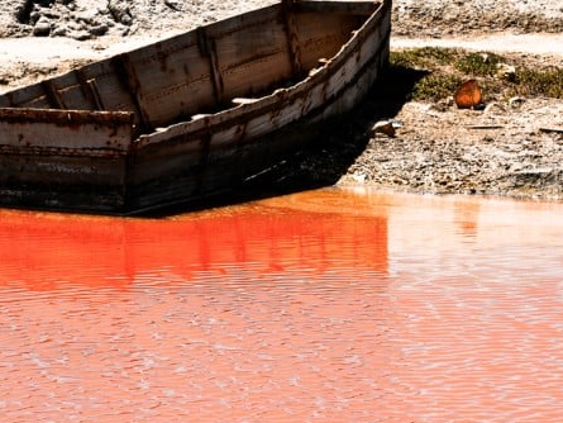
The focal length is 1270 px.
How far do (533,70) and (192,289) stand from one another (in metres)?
9.73

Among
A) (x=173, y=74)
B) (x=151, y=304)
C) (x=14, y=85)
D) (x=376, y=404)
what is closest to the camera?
(x=376, y=404)

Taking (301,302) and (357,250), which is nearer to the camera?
(301,302)

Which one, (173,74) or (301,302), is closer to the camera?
(301,302)

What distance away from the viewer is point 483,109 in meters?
17.3

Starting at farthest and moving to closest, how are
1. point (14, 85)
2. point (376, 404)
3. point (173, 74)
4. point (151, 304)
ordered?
point (14, 85), point (173, 74), point (151, 304), point (376, 404)

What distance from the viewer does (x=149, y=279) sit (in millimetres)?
11188

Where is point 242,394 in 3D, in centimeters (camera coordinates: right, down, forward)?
(-26, 119, 830)

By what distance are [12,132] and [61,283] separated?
113 inches

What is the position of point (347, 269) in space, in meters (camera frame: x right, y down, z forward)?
(0.61, 0.53, 11.73)

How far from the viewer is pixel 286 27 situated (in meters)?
17.5

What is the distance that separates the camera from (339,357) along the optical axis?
9.11m

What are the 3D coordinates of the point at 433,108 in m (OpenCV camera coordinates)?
(2.08, -1.42, 17.41)

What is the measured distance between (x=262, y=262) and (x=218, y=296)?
134cm

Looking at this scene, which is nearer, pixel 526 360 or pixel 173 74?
pixel 526 360

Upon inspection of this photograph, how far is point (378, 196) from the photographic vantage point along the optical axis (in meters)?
15.0

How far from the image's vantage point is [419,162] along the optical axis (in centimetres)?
1582

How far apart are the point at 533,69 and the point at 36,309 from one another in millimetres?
11074

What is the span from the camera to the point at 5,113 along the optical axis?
13.2 meters

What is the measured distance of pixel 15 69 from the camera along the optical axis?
64.4 feet

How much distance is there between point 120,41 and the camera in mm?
21771

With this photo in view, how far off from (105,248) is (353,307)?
2987mm

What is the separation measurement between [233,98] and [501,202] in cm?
411
